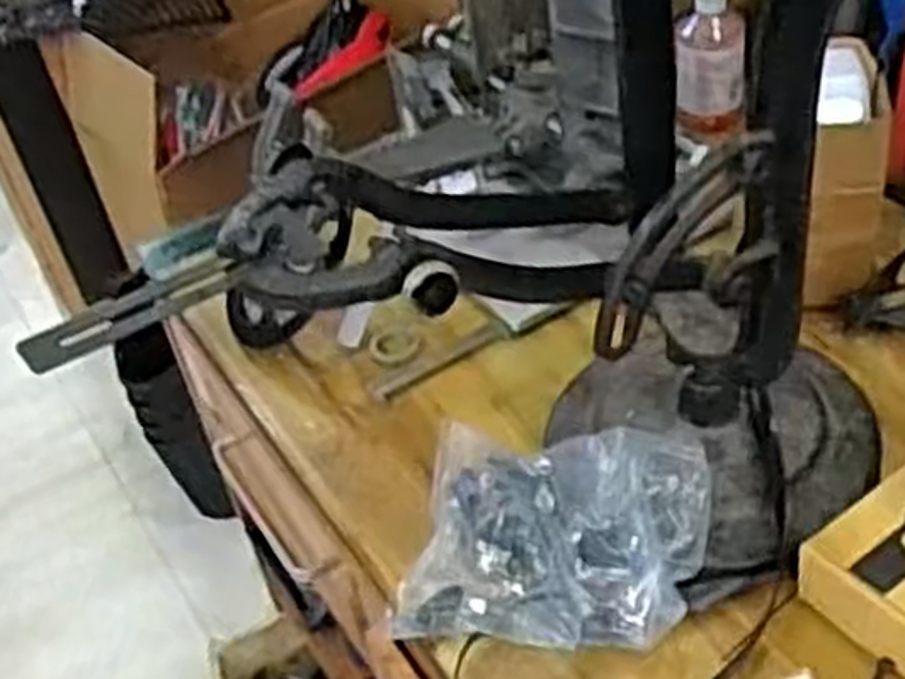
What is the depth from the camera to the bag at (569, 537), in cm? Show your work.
Edges: (417, 555), (705, 555)
Real size across the line of sight ≈ 20.3 cm
Size in the image = 705 - 417 = 288 px
Focal length ≈ 1250 px
Depth = focal length × real size / size in the image = 1250 × 20.3 / 288 = 88.1 cm
